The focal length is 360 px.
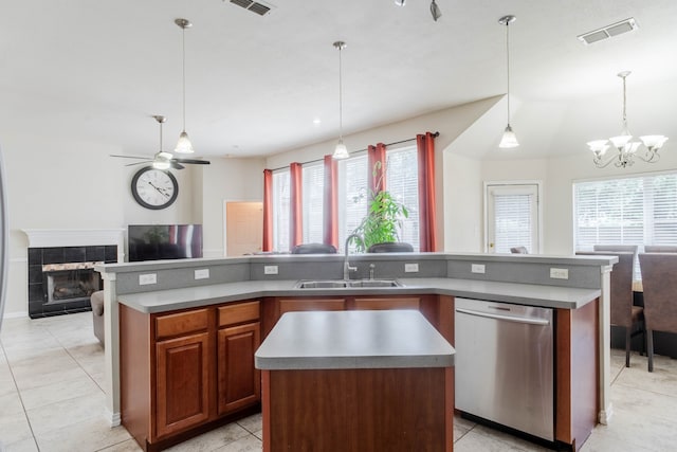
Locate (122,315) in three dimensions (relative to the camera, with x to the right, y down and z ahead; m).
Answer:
(-1.48, 0.61, 2.49)

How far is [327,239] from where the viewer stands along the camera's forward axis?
661cm

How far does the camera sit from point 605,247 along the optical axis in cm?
486

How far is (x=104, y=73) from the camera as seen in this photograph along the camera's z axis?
3777mm

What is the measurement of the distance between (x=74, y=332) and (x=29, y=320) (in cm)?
151

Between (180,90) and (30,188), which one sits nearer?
(180,90)

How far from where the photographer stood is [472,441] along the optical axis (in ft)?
7.64

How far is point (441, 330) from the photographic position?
2.63 meters

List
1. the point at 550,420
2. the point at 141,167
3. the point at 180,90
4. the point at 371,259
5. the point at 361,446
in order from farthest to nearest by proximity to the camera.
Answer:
the point at 141,167, the point at 180,90, the point at 371,259, the point at 550,420, the point at 361,446

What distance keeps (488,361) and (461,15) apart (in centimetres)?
258

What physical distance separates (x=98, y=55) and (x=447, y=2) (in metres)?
3.12

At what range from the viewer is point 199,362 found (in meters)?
2.36

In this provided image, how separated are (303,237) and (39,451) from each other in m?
5.39

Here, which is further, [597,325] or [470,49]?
[470,49]

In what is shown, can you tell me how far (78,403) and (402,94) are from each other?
452cm

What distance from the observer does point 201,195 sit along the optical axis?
8039mm

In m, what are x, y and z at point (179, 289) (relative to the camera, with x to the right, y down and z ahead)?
(-1.20, 0.48, 2.76)

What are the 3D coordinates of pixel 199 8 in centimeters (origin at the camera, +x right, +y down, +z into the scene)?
(-104, -163, 273)

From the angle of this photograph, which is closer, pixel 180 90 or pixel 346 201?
pixel 180 90

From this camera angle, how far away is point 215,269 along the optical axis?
3.06 meters

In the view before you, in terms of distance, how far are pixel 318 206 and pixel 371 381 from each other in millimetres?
6041

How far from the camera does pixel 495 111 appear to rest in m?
4.86

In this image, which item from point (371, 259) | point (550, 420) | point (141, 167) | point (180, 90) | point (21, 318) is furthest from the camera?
point (141, 167)
